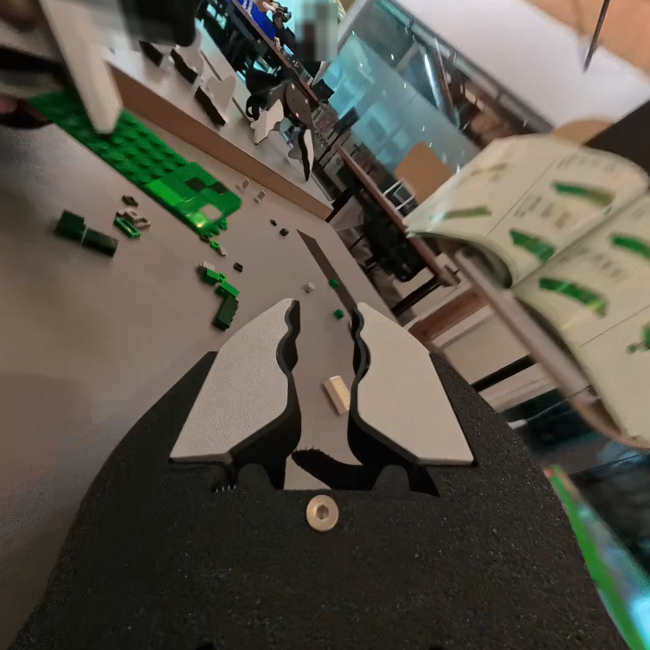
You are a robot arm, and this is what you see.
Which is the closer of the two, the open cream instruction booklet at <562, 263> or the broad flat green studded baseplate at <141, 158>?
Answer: The broad flat green studded baseplate
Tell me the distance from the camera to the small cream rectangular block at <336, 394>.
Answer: Around 0.24 m
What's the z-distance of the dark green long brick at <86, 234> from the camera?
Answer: Around 0.16 m
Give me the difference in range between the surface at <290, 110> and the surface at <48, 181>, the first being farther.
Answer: Around 0.33 m
